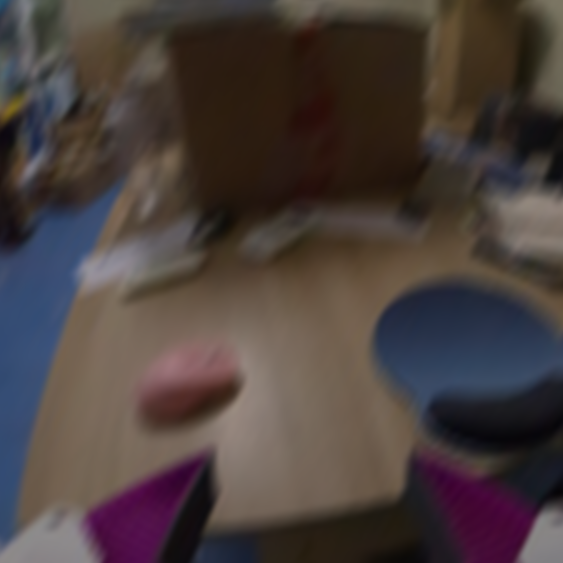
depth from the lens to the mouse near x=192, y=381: 38 cm.
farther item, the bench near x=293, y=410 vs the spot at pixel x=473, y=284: The spot at pixel x=473, y=284.
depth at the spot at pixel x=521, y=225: 59 cm.
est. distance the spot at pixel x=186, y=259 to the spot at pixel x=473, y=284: 39 cm.
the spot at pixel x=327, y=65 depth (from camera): 58 cm.
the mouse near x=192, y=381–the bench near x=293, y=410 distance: 10 cm.
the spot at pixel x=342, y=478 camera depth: 32 cm.
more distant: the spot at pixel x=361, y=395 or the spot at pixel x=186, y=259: The spot at pixel x=186, y=259.
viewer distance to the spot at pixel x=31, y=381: 142 cm.
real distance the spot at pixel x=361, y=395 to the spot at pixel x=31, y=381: 149 cm.
